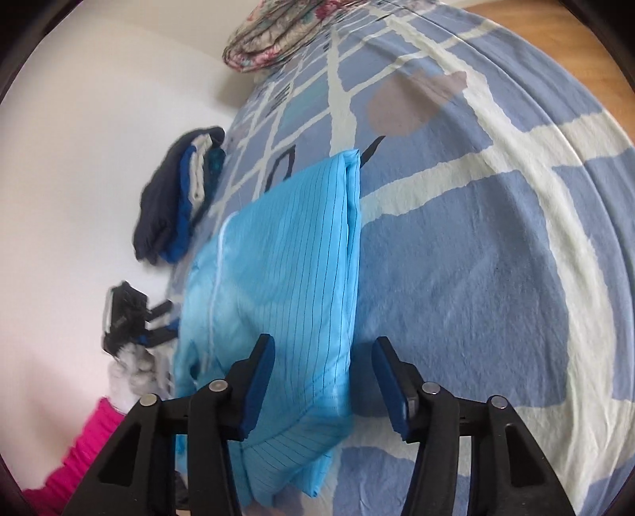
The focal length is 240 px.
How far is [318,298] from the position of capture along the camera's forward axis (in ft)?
0.419

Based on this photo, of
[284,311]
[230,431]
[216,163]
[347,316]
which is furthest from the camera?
[216,163]

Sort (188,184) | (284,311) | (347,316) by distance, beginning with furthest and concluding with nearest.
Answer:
(188,184) > (284,311) > (347,316)

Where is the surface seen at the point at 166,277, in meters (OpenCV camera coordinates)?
(-0.548, 0.006, 0.757)

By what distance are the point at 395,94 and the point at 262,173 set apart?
0.229 metres

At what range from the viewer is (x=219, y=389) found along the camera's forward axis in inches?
2.84

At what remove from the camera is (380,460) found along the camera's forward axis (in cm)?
9.8

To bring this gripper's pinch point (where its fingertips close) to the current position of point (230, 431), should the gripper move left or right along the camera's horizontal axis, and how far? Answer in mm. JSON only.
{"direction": "left", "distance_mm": 28}

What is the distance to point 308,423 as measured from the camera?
111 mm

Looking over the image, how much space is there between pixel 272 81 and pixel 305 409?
1.000 metres

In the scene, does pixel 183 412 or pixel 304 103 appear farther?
pixel 304 103

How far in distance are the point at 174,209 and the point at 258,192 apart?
292mm

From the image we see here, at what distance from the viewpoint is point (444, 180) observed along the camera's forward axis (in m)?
0.123

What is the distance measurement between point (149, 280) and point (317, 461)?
0.849 m

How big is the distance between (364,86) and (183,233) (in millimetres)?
507

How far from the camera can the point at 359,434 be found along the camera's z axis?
0.114m

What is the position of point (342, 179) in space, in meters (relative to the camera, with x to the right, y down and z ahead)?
(0.015, -0.061, 0.148)

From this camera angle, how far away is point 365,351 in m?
0.131

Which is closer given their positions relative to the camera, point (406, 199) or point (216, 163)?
point (406, 199)

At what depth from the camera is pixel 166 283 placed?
750 millimetres

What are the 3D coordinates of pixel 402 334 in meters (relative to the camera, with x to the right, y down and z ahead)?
(0.042, 0.030, 0.118)

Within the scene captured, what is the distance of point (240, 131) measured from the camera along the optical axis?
0.609 meters

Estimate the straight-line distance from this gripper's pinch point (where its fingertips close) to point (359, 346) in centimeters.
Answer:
2.3

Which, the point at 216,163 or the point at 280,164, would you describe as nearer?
the point at 280,164

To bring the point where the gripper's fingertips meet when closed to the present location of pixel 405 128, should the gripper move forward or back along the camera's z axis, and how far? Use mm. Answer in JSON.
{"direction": "forward", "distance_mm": 28}

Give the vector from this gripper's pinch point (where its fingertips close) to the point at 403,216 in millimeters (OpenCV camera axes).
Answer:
(50, -72, 10)

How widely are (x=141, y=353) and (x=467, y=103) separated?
1.742ft
